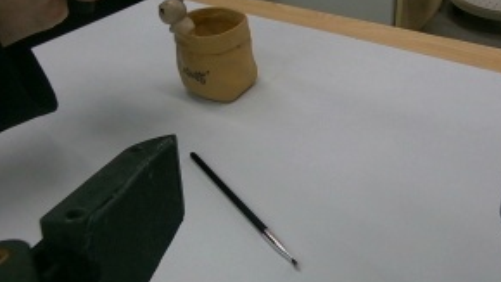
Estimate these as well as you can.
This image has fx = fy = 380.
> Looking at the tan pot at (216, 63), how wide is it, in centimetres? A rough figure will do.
The tan pot at (216, 63): about 8 centimetres.
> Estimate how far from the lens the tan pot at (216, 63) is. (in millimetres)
Roughly 366 millimetres from the viewpoint.
